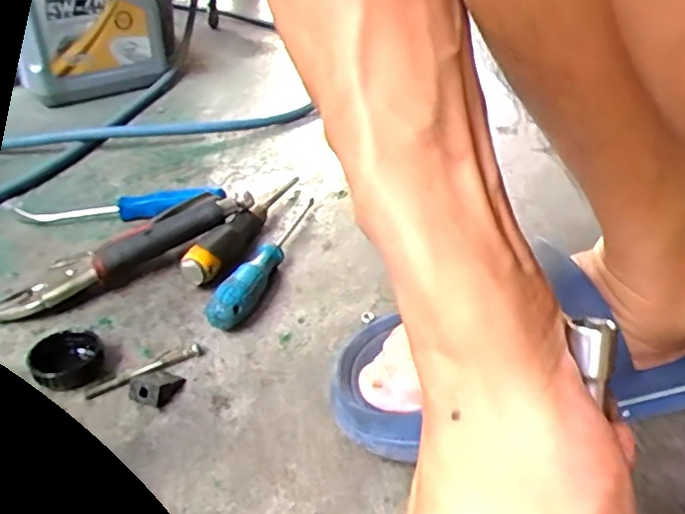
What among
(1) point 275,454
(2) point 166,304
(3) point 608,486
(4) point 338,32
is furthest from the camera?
(2) point 166,304

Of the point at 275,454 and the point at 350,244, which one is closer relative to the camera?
the point at 275,454

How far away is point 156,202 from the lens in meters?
0.577

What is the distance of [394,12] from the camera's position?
0.622 feet

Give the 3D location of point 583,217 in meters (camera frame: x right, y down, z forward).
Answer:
(0.221, -0.036, 0.558)

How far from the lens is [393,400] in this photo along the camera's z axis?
0.342 m

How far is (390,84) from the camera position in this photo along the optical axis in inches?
7.41

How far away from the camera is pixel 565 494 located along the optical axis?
0.162m

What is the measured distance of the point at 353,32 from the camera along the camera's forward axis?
19.1 cm

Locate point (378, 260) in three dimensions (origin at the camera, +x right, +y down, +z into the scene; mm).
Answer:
(30, 3, 516)

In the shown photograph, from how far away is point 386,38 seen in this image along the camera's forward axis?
7.45 inches

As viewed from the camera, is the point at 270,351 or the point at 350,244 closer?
the point at 270,351

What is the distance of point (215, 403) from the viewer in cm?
38.4

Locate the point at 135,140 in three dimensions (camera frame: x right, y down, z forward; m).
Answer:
(-0.250, -0.140, 0.738)

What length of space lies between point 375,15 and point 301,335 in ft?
0.928

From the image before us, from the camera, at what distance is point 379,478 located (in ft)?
1.095

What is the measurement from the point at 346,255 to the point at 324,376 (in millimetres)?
148

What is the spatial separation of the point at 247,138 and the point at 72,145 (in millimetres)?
204

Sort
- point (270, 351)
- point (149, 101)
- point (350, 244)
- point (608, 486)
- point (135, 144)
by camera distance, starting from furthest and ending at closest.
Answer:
point (149, 101), point (135, 144), point (350, 244), point (270, 351), point (608, 486)

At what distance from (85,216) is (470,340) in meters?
0.500

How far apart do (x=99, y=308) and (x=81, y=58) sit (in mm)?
522

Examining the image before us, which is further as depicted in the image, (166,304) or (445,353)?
(166,304)
